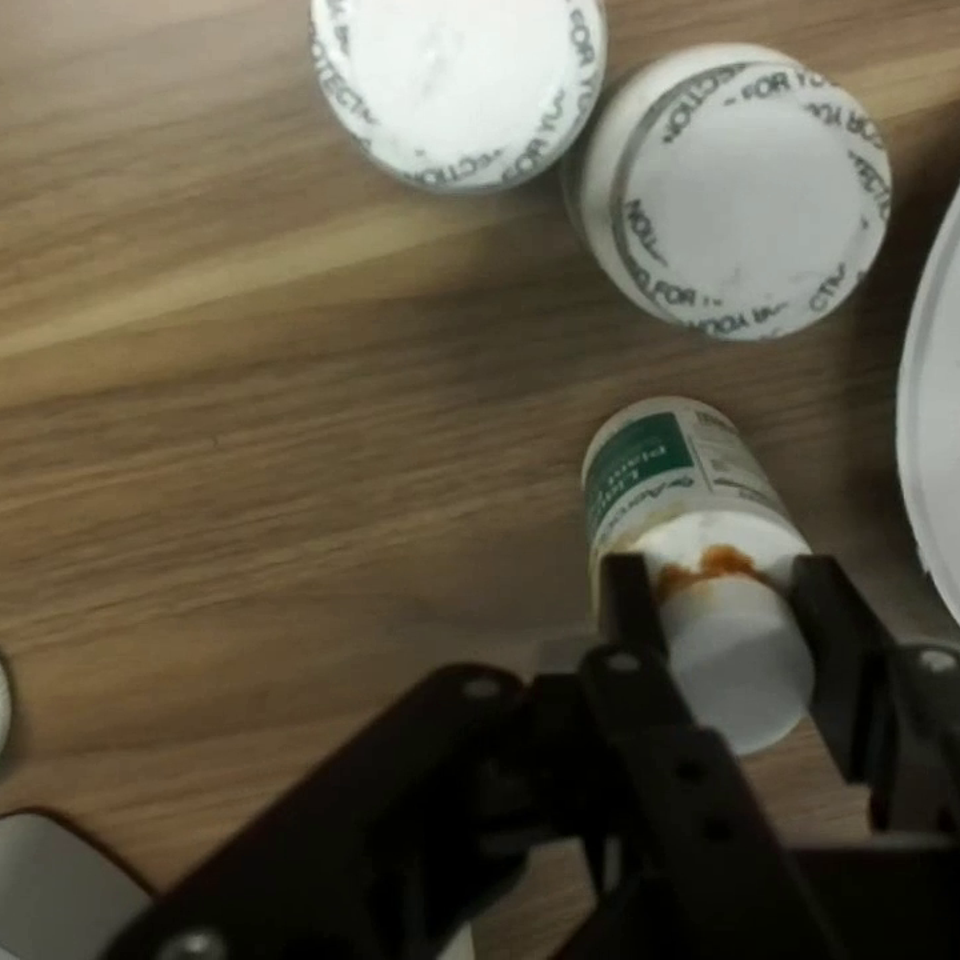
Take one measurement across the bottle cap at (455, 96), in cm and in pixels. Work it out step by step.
Physical size ≈ 3.7 cm
Opposite edges: (326, 96), (596, 96)
Size in pixels = 596 − 326 = 270 px
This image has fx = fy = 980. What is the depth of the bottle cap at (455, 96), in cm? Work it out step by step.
Depth = focal length × physical size / size in pixels = 980 × 3.7 / 270 = 13.4 cm
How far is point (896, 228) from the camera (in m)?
0.227
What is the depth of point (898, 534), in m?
0.258
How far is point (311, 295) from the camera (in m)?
0.225
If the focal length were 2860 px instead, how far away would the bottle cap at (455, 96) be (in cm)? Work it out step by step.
Depth = focal length × physical size / size in pixels = 2860 × 3.7 / 270 = 39.2 cm
